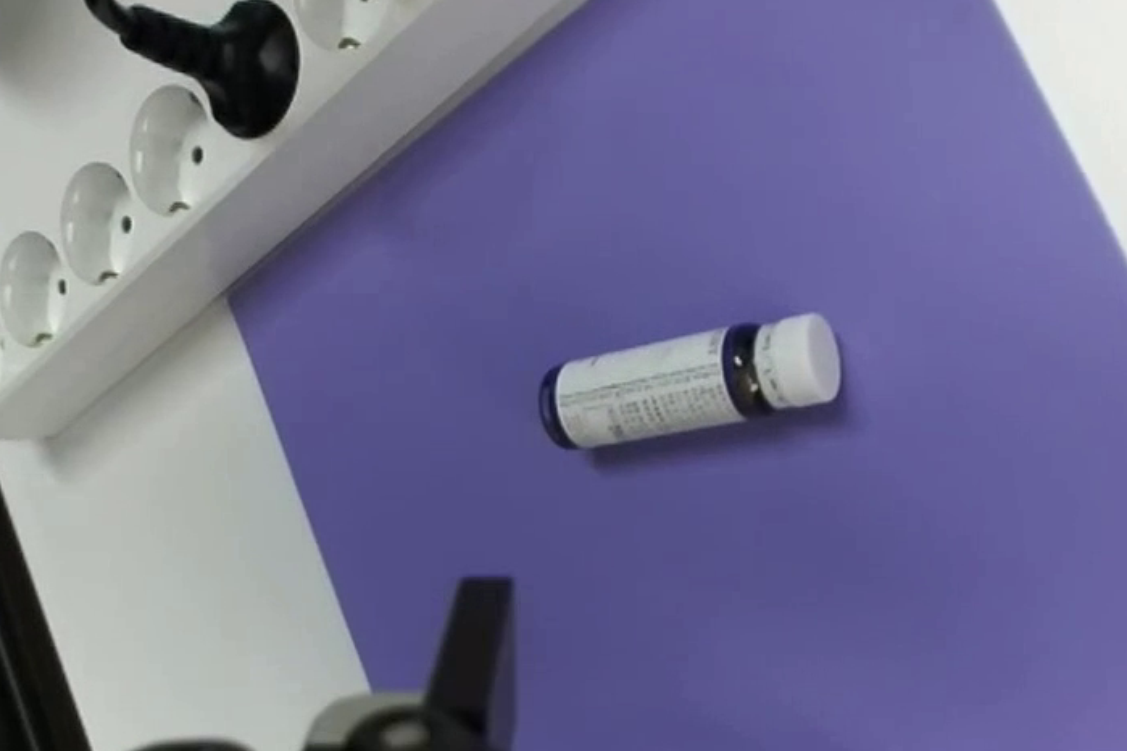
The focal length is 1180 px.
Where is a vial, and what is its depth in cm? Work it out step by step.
Position in the image: (744, 371)
Opposite edges: (540, 415), (838, 351)
Size in pixels = sqrt((838 - 540)^2 + (415 - 351)^2) = 305 px
Physical size: about 8.1 cm
Distance from the camera = focal length * physical size / size in pixels = 1180 * 8.1 / 305 = 31.3 cm
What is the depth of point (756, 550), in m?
0.32
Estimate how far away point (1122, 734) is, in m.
0.27
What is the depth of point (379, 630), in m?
0.39
